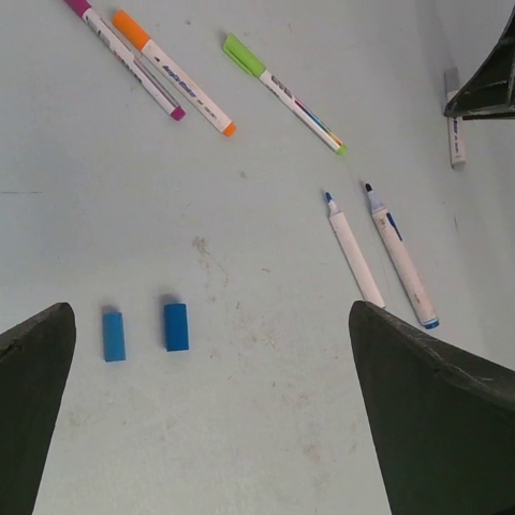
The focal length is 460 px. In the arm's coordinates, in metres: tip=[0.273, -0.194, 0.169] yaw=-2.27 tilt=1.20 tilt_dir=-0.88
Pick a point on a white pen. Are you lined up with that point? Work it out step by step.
White pen: pixel (382, 217)
Going straight down, the gripper lands at: (110, 349)
Gap right in the picture ≈ 0.232 m
Gap up in the picture ≈ 0.123 m
Picture right, in the arm's axes = (cos(yaw), sin(yaw)) = (cos(-2.27), sin(-2.27)) = (-0.644, -0.765)
Picture up, in the arm's axes = (-sin(yaw), cos(yaw)) = (0.765, -0.644)
Move = gap right × picture right + gap up × picture up = 0.232 × (-0.644, -0.765) + 0.123 × (0.765, -0.644) = (-0.055, -0.257) m
Target = tip + move = (0.273, -0.194) + (-0.055, -0.257) = (0.218, -0.451) m
Length of the move = √((-0.055)² + (-0.257)²) = 0.263 m
Lined up (within 0.02 m)? 0.263 ≥ 0.02, so no
